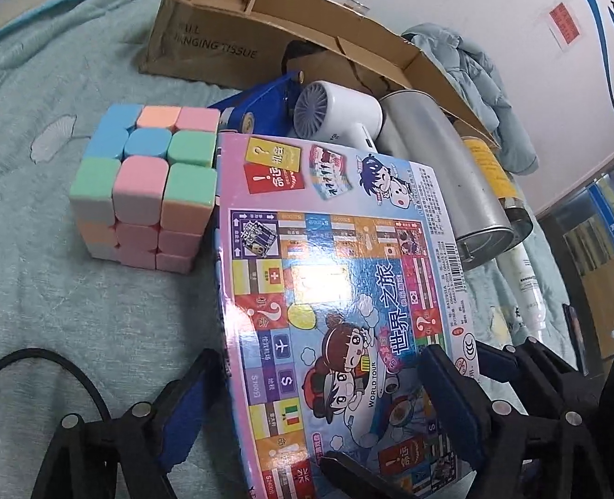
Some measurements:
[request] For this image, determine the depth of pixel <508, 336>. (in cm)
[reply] around 22.2 cm
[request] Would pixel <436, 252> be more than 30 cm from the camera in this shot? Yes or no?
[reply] no
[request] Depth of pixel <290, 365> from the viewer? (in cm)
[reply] around 9.9 cm
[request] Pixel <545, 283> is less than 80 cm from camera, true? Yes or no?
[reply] yes
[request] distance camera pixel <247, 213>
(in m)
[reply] around 0.110 m
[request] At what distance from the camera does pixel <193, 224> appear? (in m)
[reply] around 0.104 m
